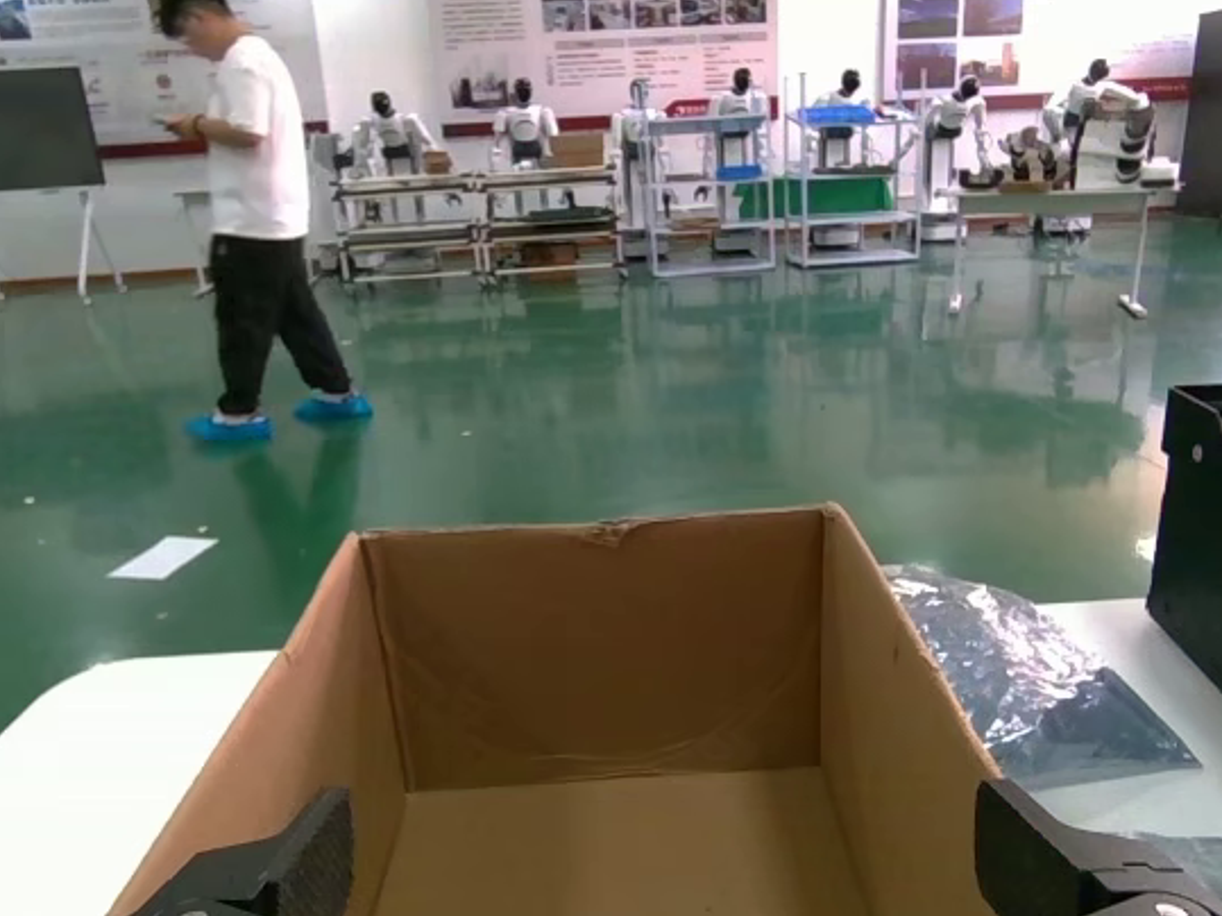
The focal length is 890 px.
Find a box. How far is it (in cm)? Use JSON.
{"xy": [651, 744], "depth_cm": 48.3}
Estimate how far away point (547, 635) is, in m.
0.457
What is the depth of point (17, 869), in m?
0.445
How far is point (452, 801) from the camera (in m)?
0.474
